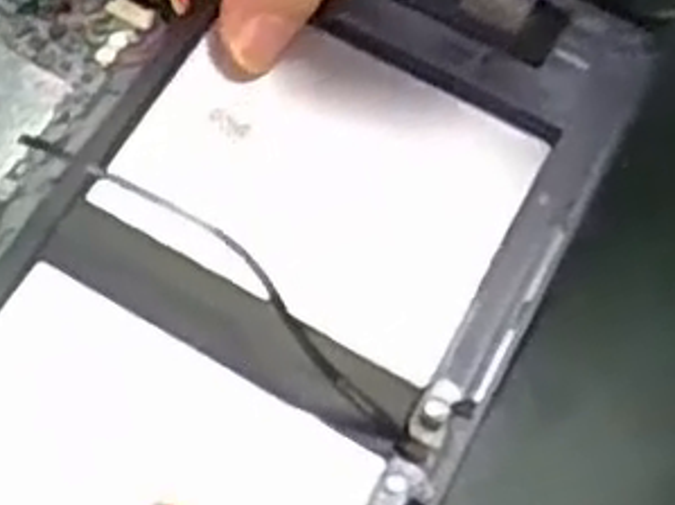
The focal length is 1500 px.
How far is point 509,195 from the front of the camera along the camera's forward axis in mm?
352

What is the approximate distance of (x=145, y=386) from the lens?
12.12 inches

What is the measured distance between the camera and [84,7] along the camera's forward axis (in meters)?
0.35

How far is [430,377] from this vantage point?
1.055 feet

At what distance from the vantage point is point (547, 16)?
37.7 centimetres

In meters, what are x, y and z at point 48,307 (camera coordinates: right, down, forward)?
(-0.060, 0.012, 0.310)

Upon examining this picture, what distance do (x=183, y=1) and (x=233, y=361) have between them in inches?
3.73

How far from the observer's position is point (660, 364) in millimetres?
366

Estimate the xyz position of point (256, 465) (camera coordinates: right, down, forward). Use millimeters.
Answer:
(-17, 43, 306)

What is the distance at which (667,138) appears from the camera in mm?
407

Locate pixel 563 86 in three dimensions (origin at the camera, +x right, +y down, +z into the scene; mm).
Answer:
(53, -40, 367)

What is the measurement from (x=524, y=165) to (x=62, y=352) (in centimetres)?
11.8

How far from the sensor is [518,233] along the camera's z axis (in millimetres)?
344

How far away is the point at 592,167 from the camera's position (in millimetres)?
354
